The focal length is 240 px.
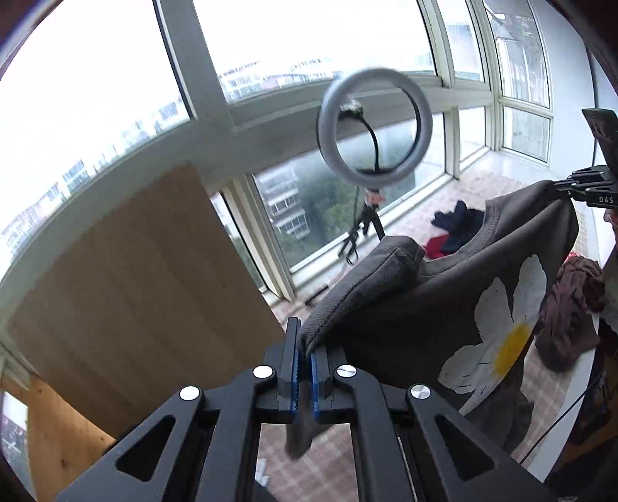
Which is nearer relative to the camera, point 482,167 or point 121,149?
point 121,149

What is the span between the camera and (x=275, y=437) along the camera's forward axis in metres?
0.341

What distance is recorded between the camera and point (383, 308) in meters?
0.118

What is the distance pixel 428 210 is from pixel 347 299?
788 mm

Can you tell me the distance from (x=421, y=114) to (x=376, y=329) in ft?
1.502

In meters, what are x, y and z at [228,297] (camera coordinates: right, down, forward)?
(-0.147, 0.067, 0.422)

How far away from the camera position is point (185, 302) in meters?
0.381

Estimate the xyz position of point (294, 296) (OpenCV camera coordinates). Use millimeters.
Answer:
(-32, 92, 605)

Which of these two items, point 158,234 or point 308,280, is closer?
point 158,234

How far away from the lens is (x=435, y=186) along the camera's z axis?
0.841 metres

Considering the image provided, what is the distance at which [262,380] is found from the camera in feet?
0.226

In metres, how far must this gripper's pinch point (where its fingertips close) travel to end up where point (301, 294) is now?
0.479

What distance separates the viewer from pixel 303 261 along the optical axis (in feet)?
2.265

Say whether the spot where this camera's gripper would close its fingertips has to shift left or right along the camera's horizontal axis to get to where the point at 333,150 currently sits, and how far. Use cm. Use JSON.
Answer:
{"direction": "right", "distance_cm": 4.4}

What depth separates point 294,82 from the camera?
1.321 ft

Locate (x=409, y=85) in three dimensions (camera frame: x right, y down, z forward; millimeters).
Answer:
(190, -328, 323)

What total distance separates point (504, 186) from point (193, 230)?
1.171 metres

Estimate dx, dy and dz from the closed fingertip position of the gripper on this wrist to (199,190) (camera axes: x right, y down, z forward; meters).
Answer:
(-0.161, -0.140, 0.187)

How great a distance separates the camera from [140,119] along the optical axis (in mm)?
296

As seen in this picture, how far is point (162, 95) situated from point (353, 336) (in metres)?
0.485

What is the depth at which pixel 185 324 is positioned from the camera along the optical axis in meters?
0.395

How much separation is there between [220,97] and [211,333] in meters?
0.438

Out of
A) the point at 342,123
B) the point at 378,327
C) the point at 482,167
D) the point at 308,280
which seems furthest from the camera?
the point at 482,167

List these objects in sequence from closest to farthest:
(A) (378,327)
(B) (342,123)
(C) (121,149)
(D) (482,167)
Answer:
(A) (378,327)
(C) (121,149)
(B) (342,123)
(D) (482,167)

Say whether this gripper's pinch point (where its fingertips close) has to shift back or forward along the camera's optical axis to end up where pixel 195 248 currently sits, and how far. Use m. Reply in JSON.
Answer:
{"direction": "forward", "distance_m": 0.221}

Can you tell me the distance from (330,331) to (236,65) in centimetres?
50.6

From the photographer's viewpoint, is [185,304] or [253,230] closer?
[185,304]
